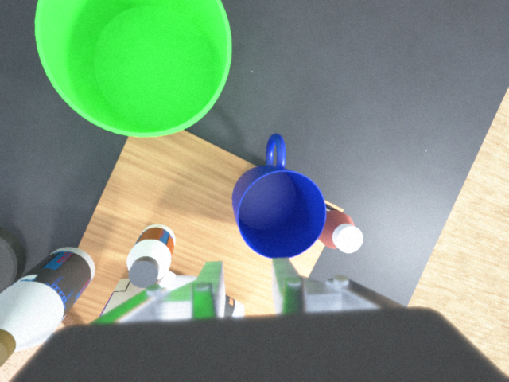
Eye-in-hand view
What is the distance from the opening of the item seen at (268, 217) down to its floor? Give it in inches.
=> 3.9
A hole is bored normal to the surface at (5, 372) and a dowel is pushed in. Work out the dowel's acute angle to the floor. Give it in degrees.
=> 90
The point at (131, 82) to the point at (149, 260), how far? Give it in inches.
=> 8.5
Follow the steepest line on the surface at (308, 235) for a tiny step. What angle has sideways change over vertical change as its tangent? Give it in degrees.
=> 1
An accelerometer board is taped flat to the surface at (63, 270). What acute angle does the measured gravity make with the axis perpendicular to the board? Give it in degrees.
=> 90
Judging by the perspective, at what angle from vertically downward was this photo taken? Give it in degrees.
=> 14
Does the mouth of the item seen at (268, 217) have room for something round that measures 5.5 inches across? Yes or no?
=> no
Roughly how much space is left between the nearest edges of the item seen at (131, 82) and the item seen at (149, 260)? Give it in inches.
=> 4.6
